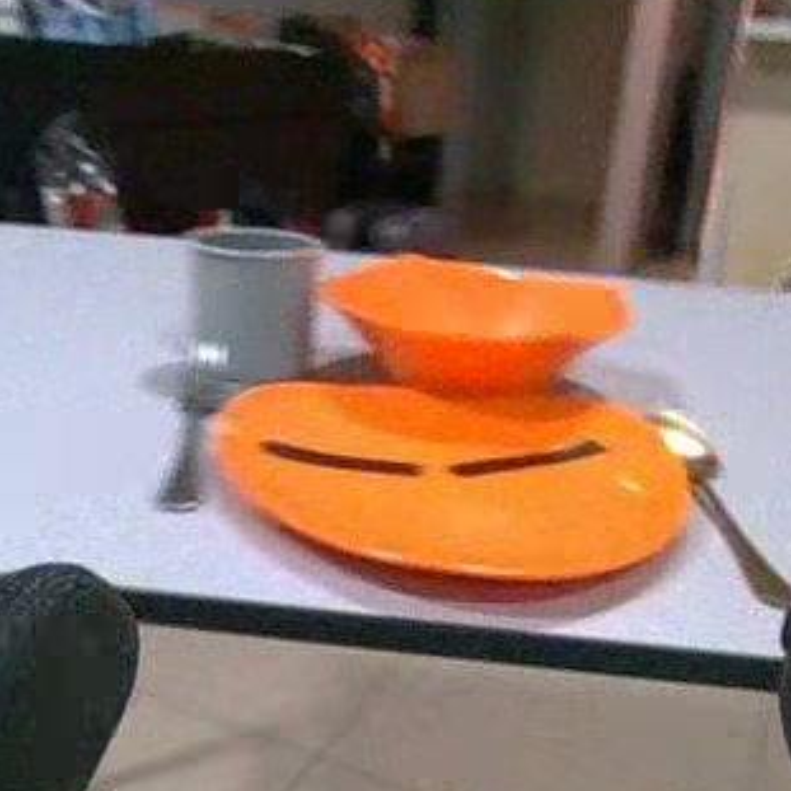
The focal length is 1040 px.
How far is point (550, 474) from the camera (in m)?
0.492
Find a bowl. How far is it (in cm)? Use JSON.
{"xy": [438, 306], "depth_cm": 64.5}
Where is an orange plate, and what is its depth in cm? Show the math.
Pixel: (380, 471)
Edges: (225, 472), (687, 495)
Span in the image = √((687 - 225)² + (495 - 472)²) = 463 px
Real span ≈ 20.6 cm
Depth = focal length × real span / span in the image = 1040 × 20.6 / 463 = 46.3 cm
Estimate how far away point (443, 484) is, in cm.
47.7
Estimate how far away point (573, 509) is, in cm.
45.9
